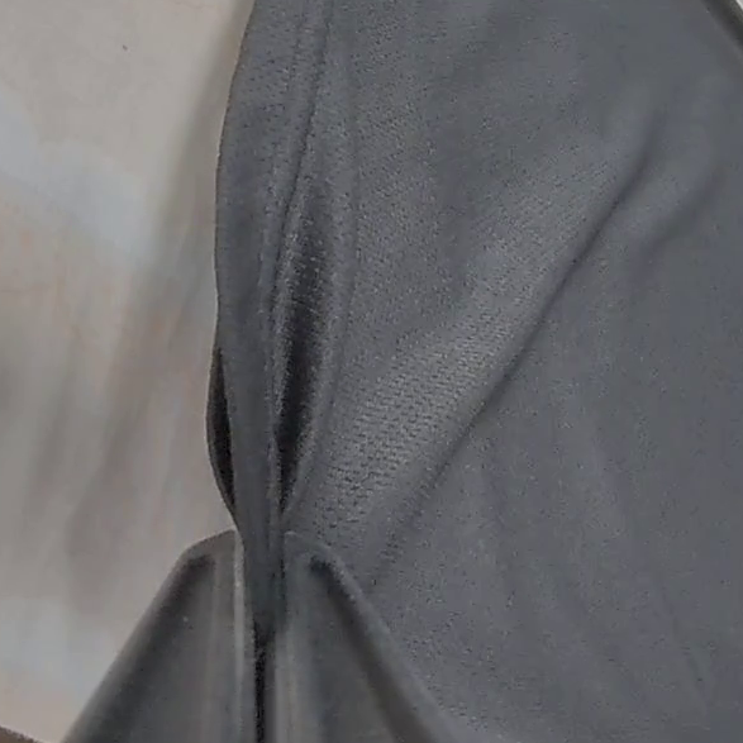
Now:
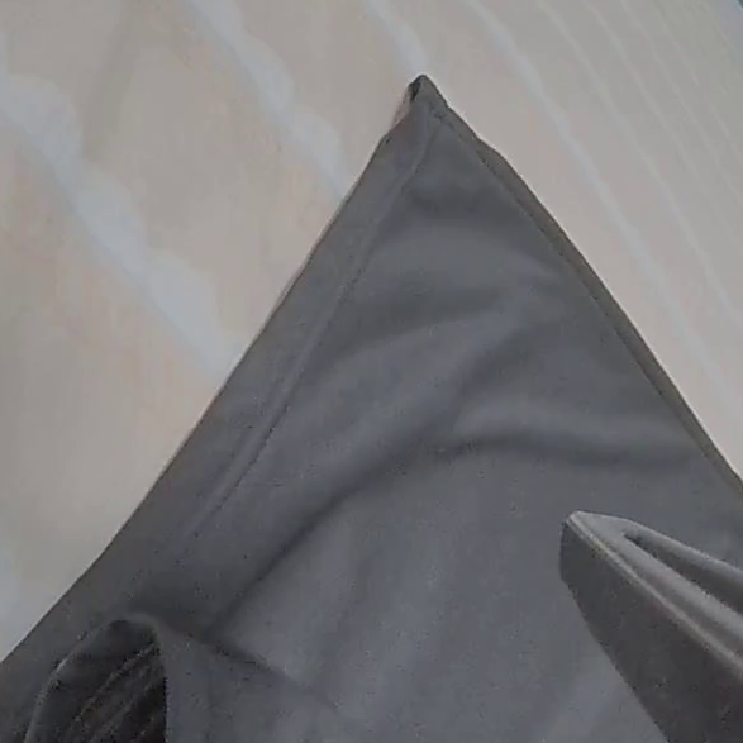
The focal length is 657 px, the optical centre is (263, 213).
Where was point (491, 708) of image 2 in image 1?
[577, 304]
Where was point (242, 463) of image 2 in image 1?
[255, 28]
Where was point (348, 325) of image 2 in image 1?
out of view
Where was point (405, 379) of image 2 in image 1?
out of view
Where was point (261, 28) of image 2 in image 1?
out of view
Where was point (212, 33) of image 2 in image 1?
out of view
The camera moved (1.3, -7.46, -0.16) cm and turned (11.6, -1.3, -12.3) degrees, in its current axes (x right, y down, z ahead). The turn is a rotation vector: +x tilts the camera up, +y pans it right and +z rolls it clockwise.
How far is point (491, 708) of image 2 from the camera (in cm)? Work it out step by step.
Match in image 1: (577, 304)
Lens distortion: too large to triangulate
Estimated depth: about 17.2 cm
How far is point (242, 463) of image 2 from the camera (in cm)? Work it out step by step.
Match in image 1: (255, 28)
Lens distortion: too large to triangulate
Estimated depth: about 16.0 cm
